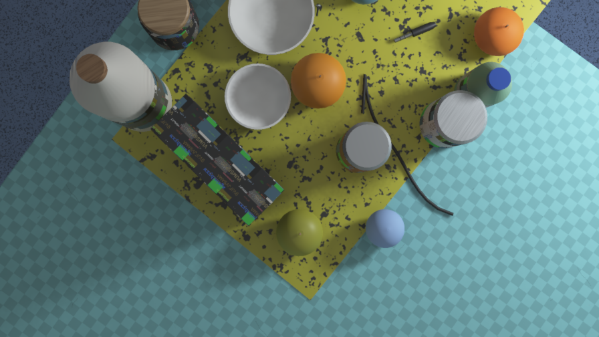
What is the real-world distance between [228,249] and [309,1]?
0.39m

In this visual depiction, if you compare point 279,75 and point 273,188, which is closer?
point 273,188

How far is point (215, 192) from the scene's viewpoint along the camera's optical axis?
910 mm

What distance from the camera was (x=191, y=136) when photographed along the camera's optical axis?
0.91m

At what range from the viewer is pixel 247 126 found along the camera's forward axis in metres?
1.09

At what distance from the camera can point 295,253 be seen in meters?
1.06

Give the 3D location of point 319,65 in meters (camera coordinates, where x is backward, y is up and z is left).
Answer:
(-1.046, 0.145, -0.029)

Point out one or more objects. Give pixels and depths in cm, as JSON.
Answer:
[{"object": "can", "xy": [453, 120], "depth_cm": 101.1}, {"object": "bowl", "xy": [257, 96], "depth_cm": 111.0}, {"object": "jar", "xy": [169, 22], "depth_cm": 100.1}, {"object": "bottle", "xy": [487, 83], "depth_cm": 100.2}]

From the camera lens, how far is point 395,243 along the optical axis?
106.9cm

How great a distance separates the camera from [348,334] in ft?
3.64

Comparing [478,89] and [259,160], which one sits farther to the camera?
[259,160]

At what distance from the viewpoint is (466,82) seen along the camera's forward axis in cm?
105.2

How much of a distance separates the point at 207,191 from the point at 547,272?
52.7 centimetres

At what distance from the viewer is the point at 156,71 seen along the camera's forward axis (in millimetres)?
1112

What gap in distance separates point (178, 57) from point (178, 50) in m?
0.01

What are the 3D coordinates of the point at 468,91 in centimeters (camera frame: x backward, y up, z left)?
(-101.6, 10.5, -23.1)

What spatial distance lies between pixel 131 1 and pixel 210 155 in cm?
96.5

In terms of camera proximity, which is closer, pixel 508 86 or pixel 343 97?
pixel 508 86
